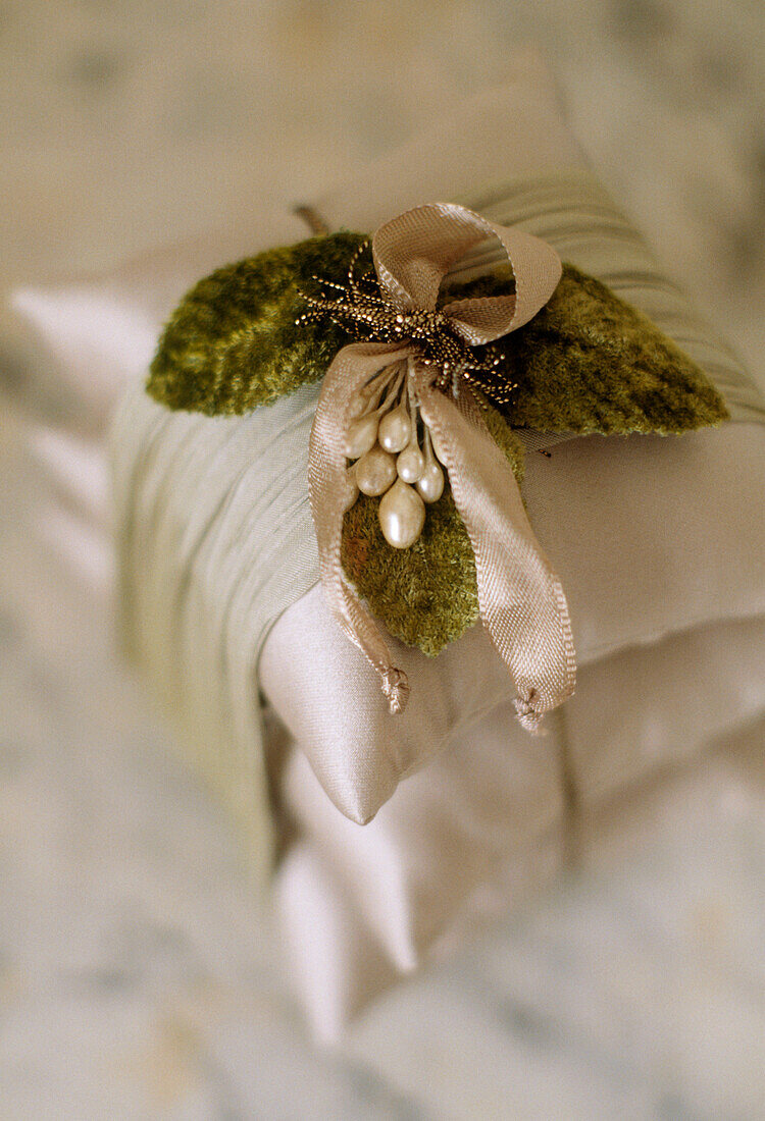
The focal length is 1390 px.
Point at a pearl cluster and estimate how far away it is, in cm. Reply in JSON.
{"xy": [393, 457], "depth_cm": 26.7}
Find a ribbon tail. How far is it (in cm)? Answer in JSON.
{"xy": [333, 504], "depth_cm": 25.9}
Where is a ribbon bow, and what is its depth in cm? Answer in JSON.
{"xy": [461, 449], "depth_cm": 25.6}
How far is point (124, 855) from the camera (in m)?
0.362
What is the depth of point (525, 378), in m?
0.279
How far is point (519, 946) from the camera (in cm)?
34.6
